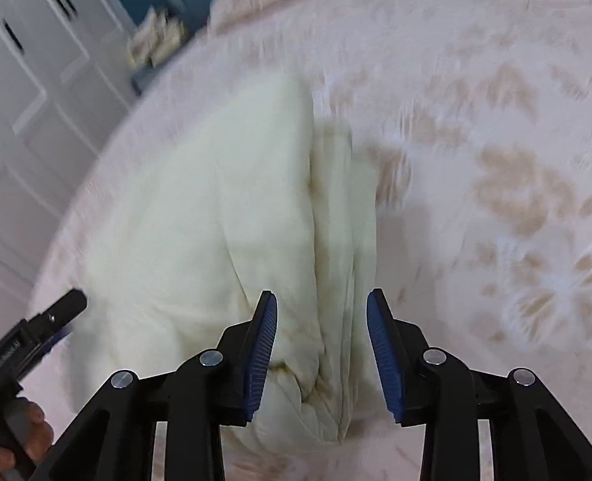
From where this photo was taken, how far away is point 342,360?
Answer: around 170 millimetres
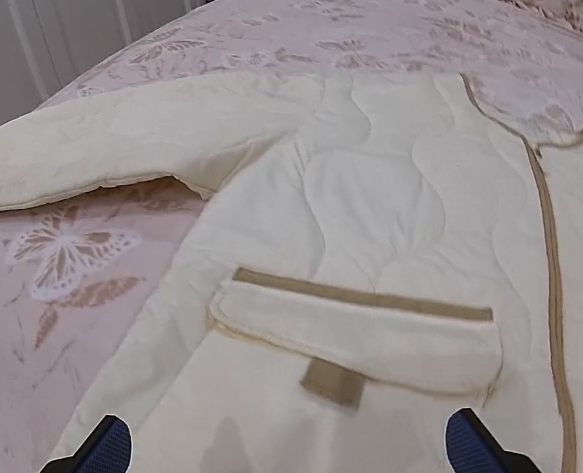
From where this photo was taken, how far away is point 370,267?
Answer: around 241 millimetres
